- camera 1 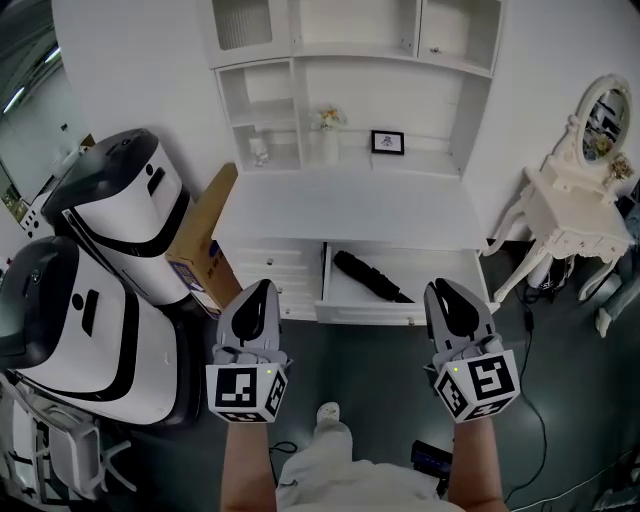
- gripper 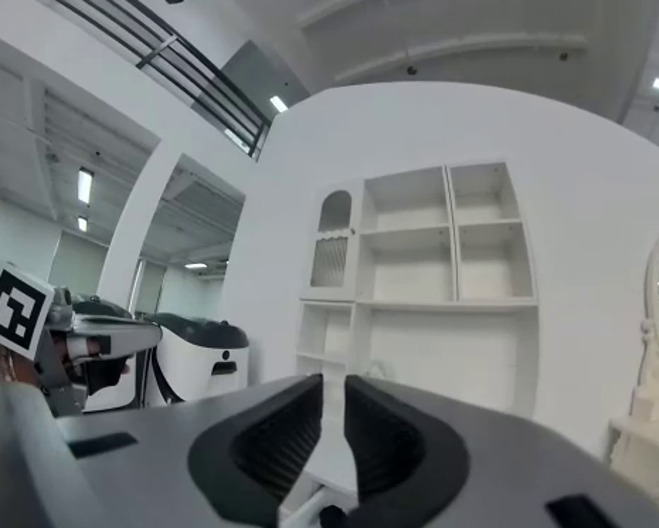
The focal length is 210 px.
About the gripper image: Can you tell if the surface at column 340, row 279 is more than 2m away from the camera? No.
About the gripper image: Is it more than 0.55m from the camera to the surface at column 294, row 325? Yes.
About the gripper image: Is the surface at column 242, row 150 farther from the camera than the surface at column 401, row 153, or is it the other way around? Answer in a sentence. Of the two, the surface at column 242, row 150 and the surface at column 401, row 153, the farther is the surface at column 242, row 150.
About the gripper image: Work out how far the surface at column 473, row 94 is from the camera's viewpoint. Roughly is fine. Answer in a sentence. From where the picture was taken, the surface at column 473, row 94 is about 1.2m away.
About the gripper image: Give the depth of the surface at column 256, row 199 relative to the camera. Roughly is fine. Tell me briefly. The depth of the surface at column 256, row 199 is 2.0m.
